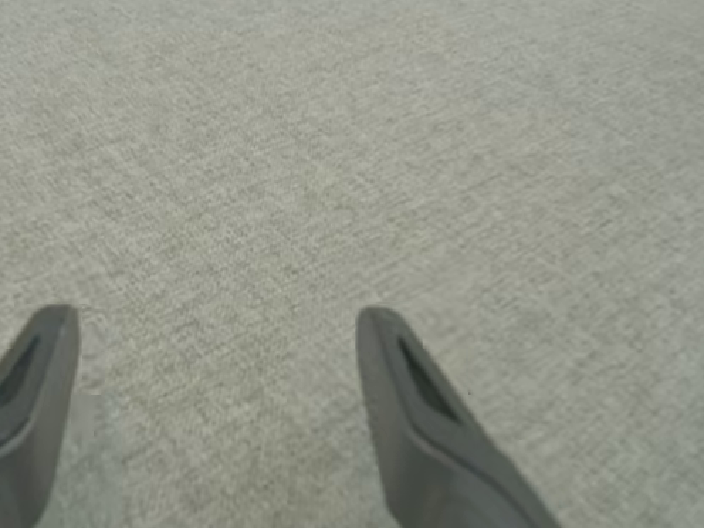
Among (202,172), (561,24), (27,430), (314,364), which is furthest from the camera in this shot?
(561,24)

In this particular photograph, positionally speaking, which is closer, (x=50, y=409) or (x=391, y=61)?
(x=50, y=409)

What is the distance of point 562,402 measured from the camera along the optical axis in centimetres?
13.3

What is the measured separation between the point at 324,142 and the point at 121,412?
94mm

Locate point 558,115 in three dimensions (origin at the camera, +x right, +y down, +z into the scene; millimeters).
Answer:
(57, -42, 214)

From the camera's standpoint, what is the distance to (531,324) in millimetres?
146

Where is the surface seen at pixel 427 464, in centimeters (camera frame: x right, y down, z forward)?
(0.9, 2.4, 8.4)

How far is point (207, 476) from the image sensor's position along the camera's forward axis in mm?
103

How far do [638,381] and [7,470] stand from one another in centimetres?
11.5

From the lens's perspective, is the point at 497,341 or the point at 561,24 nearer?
the point at 497,341

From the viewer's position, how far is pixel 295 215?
0.154 metres

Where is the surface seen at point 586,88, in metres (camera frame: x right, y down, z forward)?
(0.070, -0.053, 0.233)

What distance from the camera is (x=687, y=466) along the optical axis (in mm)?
130

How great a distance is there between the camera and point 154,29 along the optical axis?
0.690 feet

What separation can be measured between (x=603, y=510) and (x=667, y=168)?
0.377ft

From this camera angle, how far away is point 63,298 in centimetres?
12.0

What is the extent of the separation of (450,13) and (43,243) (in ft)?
0.597

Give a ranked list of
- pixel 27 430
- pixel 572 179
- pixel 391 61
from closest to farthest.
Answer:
pixel 27 430, pixel 572 179, pixel 391 61

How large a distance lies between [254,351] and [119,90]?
0.310ft

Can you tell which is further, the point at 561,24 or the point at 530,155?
the point at 561,24

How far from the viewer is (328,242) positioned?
0.150 metres

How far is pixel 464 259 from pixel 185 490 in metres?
0.081

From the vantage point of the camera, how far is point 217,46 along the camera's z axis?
209mm
